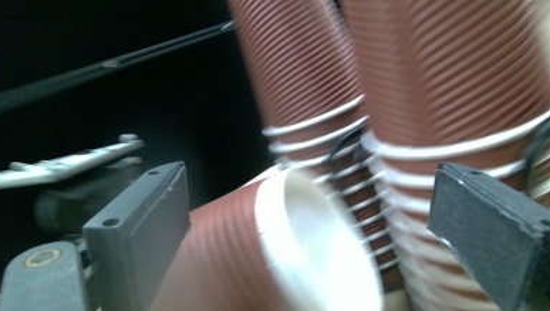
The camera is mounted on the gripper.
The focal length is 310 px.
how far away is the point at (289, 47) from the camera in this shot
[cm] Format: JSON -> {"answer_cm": 21}
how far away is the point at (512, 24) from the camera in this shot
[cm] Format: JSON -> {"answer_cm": 12}
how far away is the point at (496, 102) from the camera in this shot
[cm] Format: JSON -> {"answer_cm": 13}
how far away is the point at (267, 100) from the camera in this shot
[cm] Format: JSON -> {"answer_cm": 23}
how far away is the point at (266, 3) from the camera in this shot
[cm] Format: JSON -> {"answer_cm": 21}
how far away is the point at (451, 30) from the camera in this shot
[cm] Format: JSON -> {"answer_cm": 12}
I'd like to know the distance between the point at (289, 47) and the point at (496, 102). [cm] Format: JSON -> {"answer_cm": 13}
